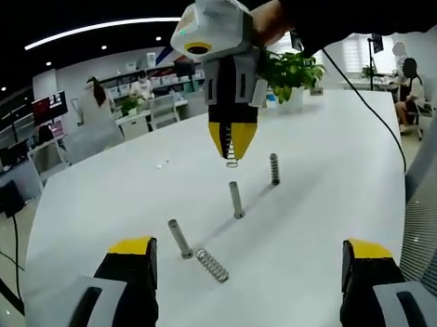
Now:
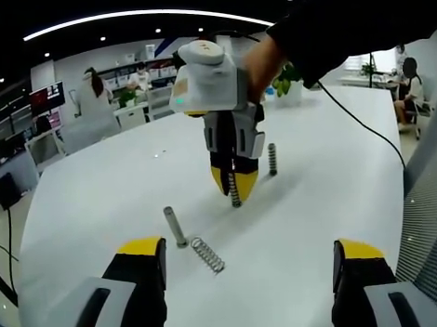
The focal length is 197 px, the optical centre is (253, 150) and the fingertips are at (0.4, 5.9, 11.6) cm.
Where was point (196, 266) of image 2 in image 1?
[201, 276]
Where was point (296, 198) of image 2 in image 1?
[299, 205]
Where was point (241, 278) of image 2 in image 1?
[246, 287]
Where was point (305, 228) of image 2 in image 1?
[309, 236]
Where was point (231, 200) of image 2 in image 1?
[234, 211]
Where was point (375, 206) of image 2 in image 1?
[377, 212]
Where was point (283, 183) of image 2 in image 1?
[286, 192]
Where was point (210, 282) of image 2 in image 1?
[215, 292]
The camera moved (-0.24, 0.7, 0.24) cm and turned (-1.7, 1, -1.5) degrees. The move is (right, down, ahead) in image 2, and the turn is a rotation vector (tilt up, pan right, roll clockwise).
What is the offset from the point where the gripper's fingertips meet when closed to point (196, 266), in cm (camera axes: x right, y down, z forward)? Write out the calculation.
In image 1: (201, 276)
Lens distortion: too large to triangulate
Depth by eye ≈ 18.5 cm
Right of the camera ≈ -6.3 cm
Down from the camera ≈ 12.9 cm
Offset = (right, down, depth) − fingertips = (-6.3, 12.9, 18.5) − (0.4, 5.9, 11.6) = (-6.7, 7.0, 6.9) cm
Between the fingers? no
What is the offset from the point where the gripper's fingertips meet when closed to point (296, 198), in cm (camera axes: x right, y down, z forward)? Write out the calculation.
In image 1: (299, 205)
Lens distortion: small
Corrected for the turn = (299, 205) rotated by (1.7, -1, 1.5) degrees = (294, 200)
Shift in x = 294 − 296 = -2 px, too small to triangulate
Depth by eye ≈ 28.6 cm
Right of the camera ≈ 6.5 cm
Down from the camera ≈ 7.2 cm
Offset = (right, down, depth) − fingertips = (6.5, 7.2, 28.6) − (0.4, 5.9, 11.6) = (6.1, 1.3, 17.0) cm
Between the fingers? no
